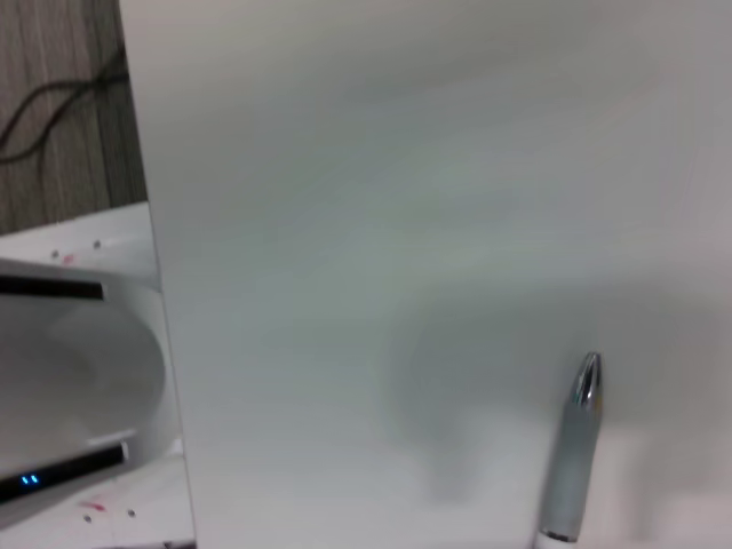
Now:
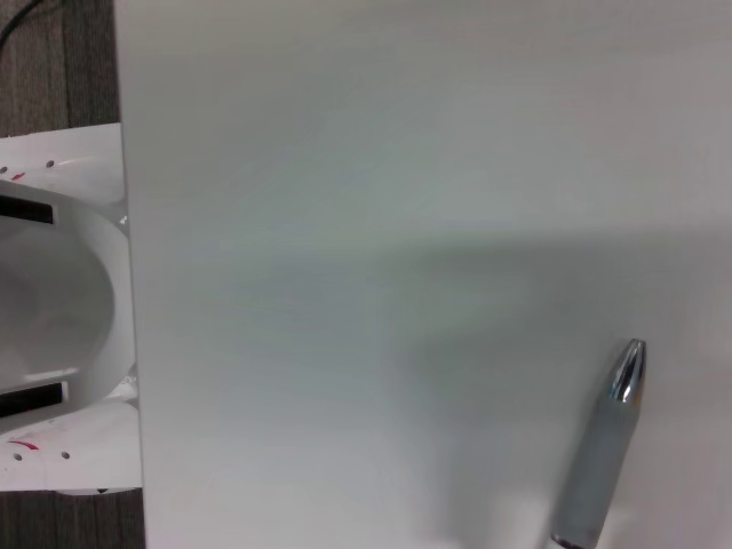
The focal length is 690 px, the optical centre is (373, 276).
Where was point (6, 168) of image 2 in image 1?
[57, 252]
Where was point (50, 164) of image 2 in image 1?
[97, 244]
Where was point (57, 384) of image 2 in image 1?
[118, 446]
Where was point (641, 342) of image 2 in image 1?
[596, 354]
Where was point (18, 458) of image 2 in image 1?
[88, 519]
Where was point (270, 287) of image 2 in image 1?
[285, 338]
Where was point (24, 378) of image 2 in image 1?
[87, 442]
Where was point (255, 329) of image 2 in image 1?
[276, 375]
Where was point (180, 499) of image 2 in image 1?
[226, 525]
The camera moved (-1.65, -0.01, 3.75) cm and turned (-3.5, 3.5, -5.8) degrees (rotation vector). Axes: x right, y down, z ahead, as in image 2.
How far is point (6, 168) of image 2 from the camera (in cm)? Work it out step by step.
Same point in image 1: (57, 252)
Lens distortion: small
With the camera's turn undone = (57, 252) rotated by (3.5, -3.5, 5.8) degrees = (9, 173)
Shift in y = 173 - 168 = 5 px, too small to triangulate
Estimated depth ≈ 77.7 cm
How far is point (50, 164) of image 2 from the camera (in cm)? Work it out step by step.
Same point in image 1: (97, 244)
Lens distortion: small
With the camera's turn undone = (97, 244) rotated by (3.5, -3.5, 5.8) degrees = (52, 169)
Shift in y = 169 - 164 = 5 px, too small to triangulate
Estimated depth ≈ 76.9 cm
